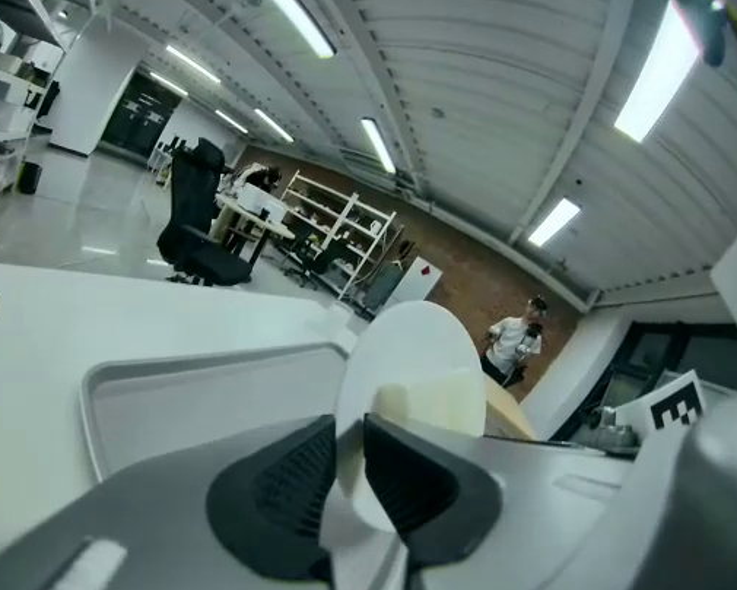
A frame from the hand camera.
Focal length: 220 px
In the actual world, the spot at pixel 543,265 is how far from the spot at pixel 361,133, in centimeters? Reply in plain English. From the spot at pixel 543,265 to the spot at pixel 361,133 it is 364.7 centimeters.
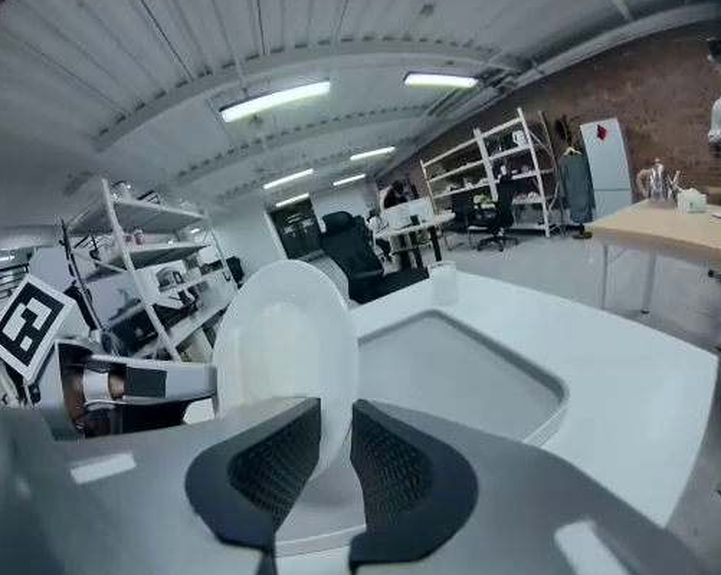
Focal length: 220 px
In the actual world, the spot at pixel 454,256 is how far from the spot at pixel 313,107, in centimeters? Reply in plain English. From the spot at pixel 454,256 to the spot at pixel 313,107 it is 302.5 centimeters.
